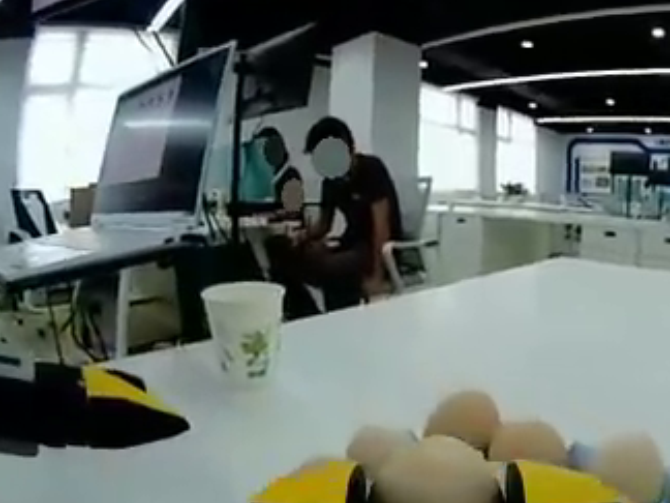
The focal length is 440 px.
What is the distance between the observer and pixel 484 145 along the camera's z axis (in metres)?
5.328

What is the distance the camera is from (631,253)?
2159mm

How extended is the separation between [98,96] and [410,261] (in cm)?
373.7

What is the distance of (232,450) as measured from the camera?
0.267 metres

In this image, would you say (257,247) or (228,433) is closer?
(228,433)

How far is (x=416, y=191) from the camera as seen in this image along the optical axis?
2224mm

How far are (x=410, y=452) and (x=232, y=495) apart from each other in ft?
0.534

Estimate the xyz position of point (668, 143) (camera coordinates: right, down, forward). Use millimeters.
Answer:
(4444, -1553, 4548)

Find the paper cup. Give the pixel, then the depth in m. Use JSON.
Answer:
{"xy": [242, 328], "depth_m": 0.346}

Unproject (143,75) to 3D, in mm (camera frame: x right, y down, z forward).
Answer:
(-2119, -1820, 4079)

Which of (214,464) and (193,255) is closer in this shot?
(214,464)

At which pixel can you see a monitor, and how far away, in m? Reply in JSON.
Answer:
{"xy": [162, 145], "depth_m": 0.583}

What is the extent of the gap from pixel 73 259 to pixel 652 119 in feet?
21.129

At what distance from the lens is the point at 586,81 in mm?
4584

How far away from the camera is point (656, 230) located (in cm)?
206.3

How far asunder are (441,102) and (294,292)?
4233 millimetres

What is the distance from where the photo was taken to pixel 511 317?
1.772 ft

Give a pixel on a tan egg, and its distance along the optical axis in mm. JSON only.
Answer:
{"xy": [433, 497], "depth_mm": 92}

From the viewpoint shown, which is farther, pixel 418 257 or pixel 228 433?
pixel 418 257

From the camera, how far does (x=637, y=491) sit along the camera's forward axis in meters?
0.129
